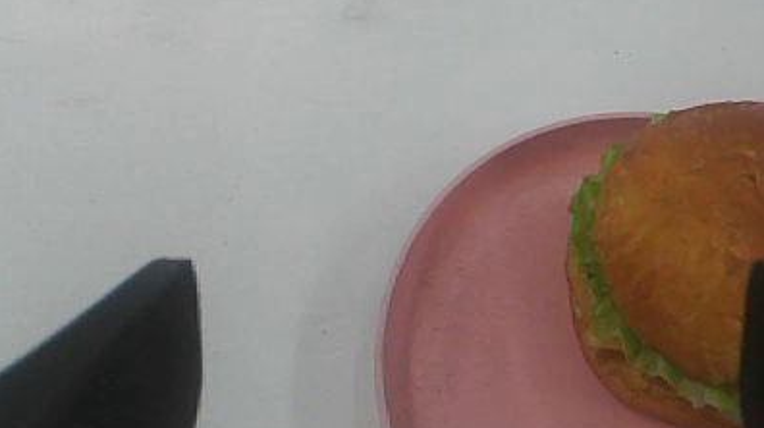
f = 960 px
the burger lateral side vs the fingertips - Right
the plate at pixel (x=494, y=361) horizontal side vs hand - Right
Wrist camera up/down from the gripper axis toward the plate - Down
